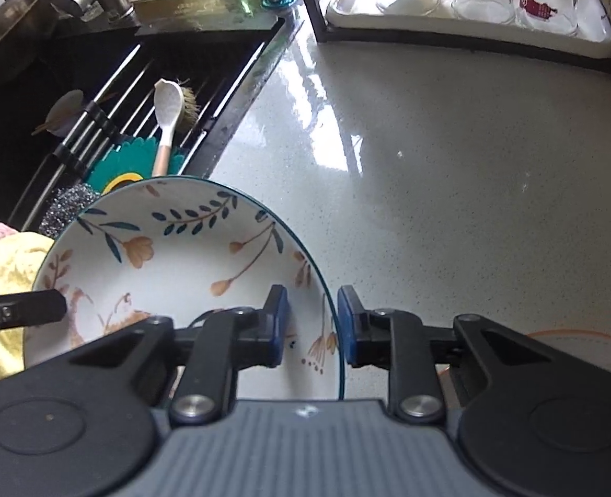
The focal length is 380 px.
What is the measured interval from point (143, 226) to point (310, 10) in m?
0.241

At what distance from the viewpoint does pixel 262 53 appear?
36.4cm

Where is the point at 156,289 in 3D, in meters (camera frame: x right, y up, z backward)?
(-0.075, -0.022, -0.184)

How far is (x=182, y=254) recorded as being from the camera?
0.600 ft

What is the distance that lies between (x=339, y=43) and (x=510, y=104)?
0.166m

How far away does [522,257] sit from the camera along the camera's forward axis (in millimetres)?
210

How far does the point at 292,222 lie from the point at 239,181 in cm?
5.8

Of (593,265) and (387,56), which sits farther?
(387,56)

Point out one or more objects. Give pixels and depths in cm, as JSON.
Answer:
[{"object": "white tray", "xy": [470, 24], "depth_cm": 26.5}, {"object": "pale speckled counter", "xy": [434, 192], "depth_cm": 24.2}, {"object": "plate", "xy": [177, 255], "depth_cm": 18.3}]

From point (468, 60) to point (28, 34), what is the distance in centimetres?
71.7

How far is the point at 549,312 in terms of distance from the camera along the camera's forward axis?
0.631ft

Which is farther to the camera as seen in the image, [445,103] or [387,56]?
[387,56]

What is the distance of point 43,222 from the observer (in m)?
0.392

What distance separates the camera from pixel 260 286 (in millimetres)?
170

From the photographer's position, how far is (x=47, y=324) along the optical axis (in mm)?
183

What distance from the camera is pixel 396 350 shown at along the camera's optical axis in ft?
0.257

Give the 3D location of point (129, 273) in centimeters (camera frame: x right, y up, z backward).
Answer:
(-9.1, -1.5, -18.6)

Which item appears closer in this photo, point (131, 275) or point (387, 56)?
point (131, 275)
